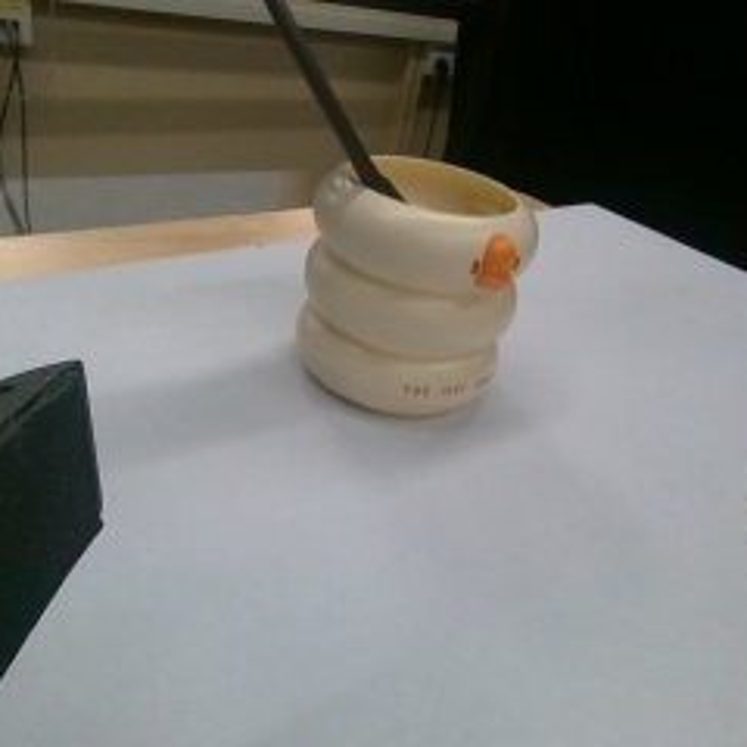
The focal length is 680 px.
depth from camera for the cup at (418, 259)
27.4 centimetres
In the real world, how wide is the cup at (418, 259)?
9.5 centimetres
